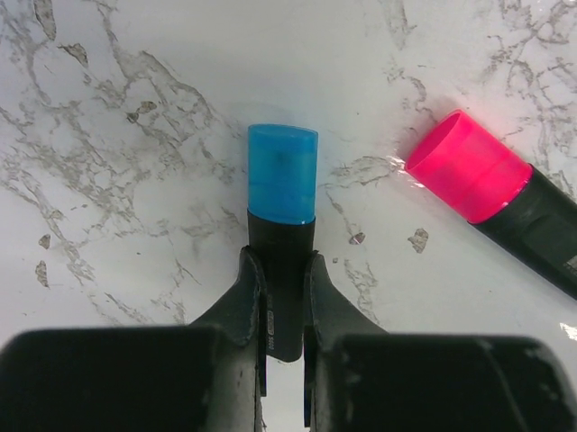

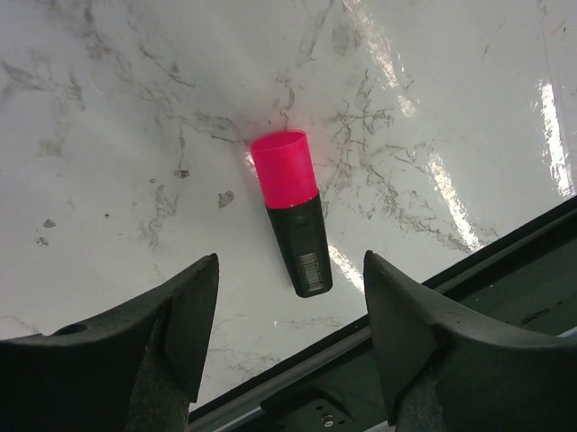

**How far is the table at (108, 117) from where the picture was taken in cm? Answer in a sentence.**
The table at (108, 117) lies at roughly 14.8 centimeters from the camera.

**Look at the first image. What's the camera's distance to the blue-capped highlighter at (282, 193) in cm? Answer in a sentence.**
Along the camera's viewing axis, the blue-capped highlighter at (282, 193) is 12.4 centimeters out.

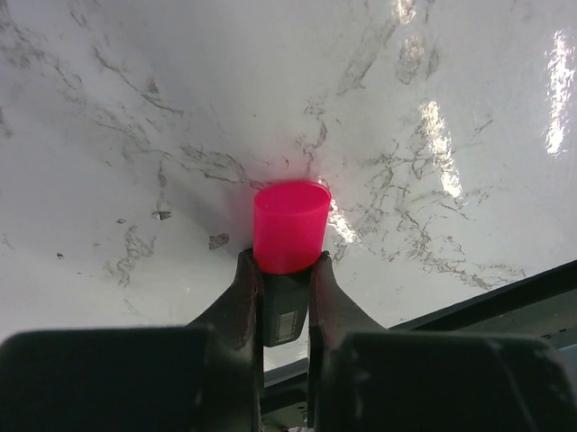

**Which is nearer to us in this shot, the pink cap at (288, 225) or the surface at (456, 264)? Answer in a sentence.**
Measured from the camera, the closer of the pink cap at (288, 225) and the surface at (456, 264) is the pink cap at (288, 225).

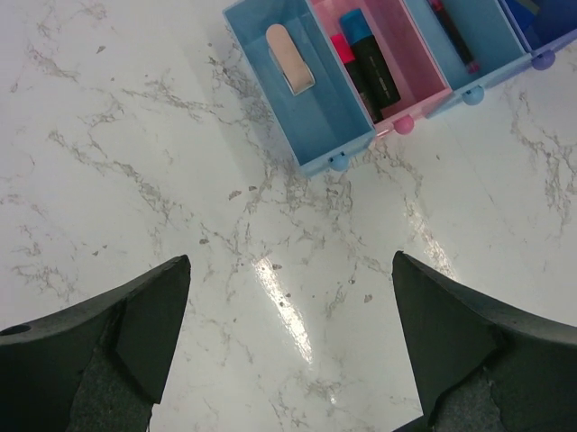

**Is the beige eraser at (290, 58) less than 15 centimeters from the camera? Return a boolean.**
False

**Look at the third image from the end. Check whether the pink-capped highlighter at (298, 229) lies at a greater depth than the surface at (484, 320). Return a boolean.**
True

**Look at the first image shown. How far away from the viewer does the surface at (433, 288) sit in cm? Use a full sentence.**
The distance from the camera to the surface at (433, 288) comes out to 15.3 centimeters.

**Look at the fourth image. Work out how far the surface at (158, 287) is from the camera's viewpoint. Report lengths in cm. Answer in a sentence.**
Relative to the camera, the surface at (158, 287) sits at a depth of 11.3 centimeters.

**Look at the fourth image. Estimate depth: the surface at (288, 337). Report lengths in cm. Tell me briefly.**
The surface at (288, 337) sits 38.6 centimeters from the camera.

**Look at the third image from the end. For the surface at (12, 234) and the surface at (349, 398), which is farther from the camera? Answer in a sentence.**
Between the surface at (12, 234) and the surface at (349, 398), the one lying at greater depth is the surface at (349, 398).

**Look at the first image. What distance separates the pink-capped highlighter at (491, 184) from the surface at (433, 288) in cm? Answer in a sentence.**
The distance separating the pink-capped highlighter at (491, 184) and the surface at (433, 288) is roughly 5.7 centimeters.

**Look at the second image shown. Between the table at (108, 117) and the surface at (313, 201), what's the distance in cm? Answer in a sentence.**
The vector from the table at (108, 117) to the surface at (313, 201) has a length of 9.8 centimeters.

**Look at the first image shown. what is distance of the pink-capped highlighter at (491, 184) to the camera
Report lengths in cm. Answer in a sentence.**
The estimated depth of the pink-capped highlighter at (491, 184) from the camera is 11.5 centimeters.

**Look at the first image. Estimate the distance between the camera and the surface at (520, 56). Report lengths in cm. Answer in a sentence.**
The distance between the lens and the surface at (520, 56) is 11.3 centimeters.

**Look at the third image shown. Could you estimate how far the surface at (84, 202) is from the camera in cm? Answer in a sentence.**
Along the camera's viewing axis, the surface at (84, 202) is 11.5 centimeters out.

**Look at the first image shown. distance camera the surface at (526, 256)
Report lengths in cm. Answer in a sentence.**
Relative to the camera, the surface at (526, 256) sits at a depth of 12.7 centimeters.

